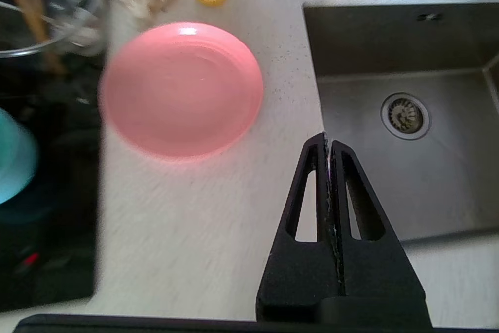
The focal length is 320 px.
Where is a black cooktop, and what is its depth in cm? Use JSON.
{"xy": [38, 229], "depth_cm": 35.3}
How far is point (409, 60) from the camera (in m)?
0.716
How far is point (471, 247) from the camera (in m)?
0.410
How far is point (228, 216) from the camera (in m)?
0.383
